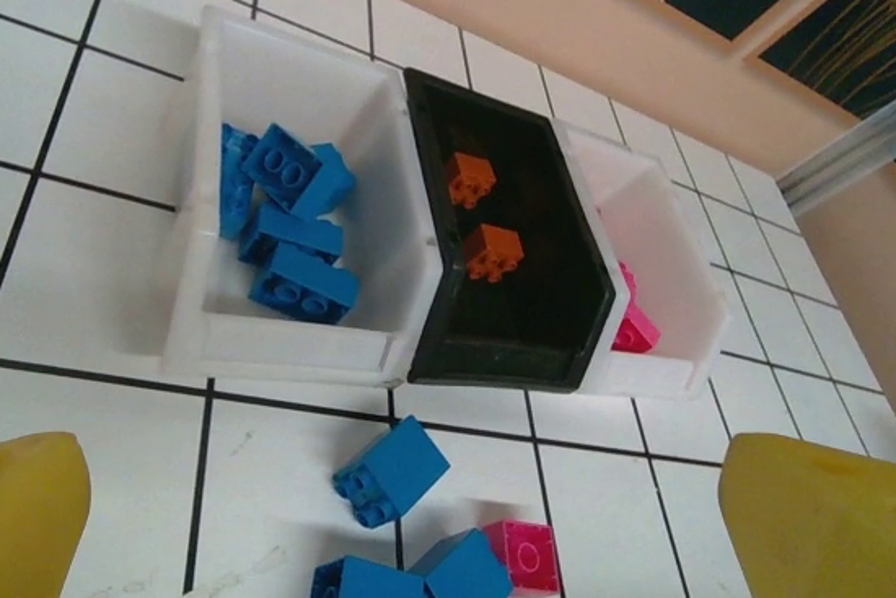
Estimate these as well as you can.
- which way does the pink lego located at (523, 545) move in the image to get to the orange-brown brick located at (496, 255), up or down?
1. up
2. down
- 1. up
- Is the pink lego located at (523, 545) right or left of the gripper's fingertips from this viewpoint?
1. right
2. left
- 1. right
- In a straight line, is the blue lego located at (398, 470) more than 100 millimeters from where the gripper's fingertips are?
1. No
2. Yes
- 2. Yes
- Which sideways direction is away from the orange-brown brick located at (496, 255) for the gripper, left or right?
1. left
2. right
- 1. left
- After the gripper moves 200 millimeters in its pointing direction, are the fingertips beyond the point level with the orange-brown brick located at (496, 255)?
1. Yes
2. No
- 2. No
